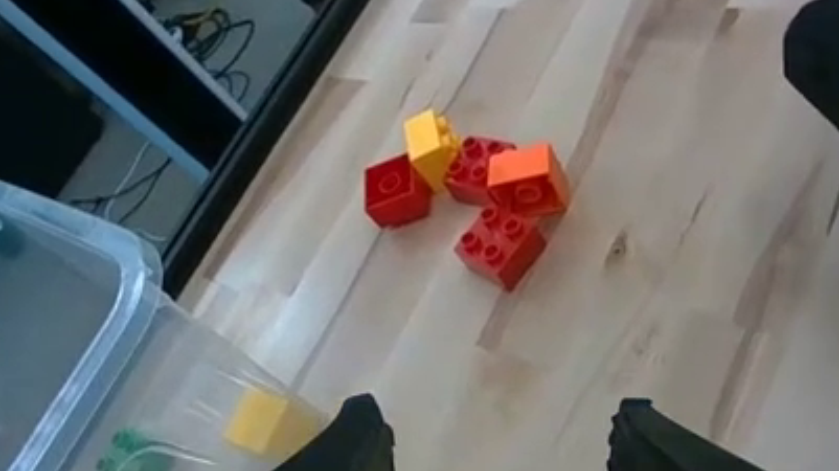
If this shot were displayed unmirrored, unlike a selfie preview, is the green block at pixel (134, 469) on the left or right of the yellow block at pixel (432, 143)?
left
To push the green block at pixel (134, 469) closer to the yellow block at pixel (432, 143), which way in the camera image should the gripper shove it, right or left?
right
